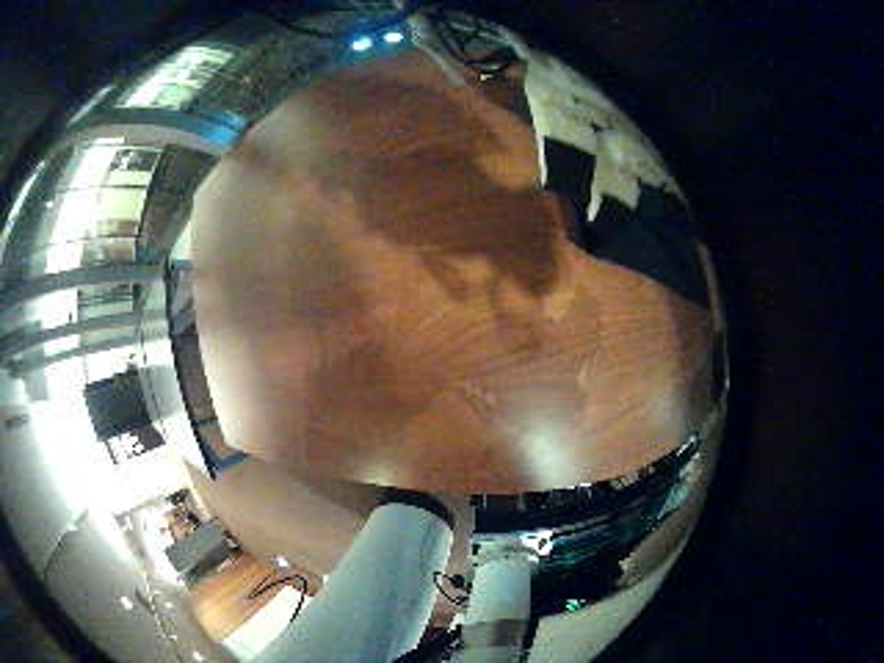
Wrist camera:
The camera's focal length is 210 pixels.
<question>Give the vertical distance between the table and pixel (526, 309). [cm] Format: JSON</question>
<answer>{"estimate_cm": 0.0}</answer>
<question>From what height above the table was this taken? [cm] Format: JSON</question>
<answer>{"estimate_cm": 17.2}</answer>
